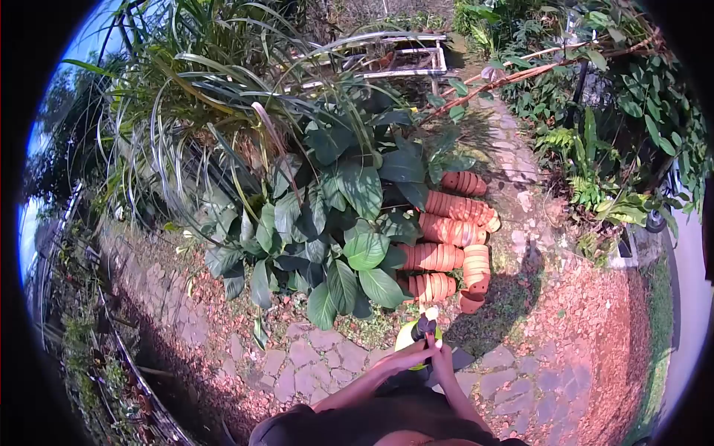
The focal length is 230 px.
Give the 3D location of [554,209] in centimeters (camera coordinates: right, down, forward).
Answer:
(142.8, -15.0, 135.1)

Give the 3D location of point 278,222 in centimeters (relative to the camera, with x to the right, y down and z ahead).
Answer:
(-42.2, -2.9, 99.9)

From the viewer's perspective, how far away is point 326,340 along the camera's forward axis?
1360 mm

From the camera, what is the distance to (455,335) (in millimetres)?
1242

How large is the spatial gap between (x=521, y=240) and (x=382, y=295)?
3.645ft

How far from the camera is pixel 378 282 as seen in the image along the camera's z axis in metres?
1.111

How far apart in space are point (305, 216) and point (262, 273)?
0.347 metres

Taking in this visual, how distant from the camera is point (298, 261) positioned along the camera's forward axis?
1.173 metres

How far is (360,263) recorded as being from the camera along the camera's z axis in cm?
107.5

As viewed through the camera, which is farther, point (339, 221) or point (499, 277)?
point (499, 277)

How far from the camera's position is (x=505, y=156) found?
1.743 m

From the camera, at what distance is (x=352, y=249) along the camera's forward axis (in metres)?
1.071

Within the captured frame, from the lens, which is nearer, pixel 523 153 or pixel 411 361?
pixel 411 361

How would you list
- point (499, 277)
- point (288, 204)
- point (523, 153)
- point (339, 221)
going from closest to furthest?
1. point (288, 204)
2. point (339, 221)
3. point (499, 277)
4. point (523, 153)

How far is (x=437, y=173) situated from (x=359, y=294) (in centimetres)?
77.7

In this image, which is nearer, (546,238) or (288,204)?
(288,204)

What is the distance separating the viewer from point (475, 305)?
120.7 centimetres

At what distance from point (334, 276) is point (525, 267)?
1272mm

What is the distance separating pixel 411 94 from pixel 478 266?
238.5 centimetres

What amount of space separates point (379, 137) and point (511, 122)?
1643mm

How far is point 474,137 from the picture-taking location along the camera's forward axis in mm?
1987

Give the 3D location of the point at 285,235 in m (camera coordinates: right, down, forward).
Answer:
(-0.377, 0.033, 0.974)

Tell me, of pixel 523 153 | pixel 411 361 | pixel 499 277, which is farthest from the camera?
pixel 523 153
